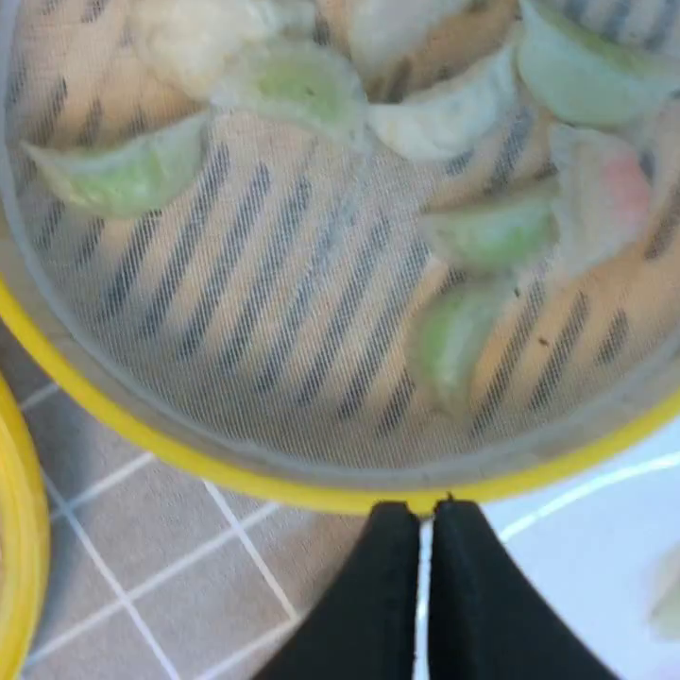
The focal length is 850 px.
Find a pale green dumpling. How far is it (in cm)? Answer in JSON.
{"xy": [123, 180], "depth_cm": 24.8}
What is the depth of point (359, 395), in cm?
27.0
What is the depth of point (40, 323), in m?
0.23
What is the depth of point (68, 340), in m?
0.24
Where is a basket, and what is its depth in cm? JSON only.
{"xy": [215, 327], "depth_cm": 26.9}
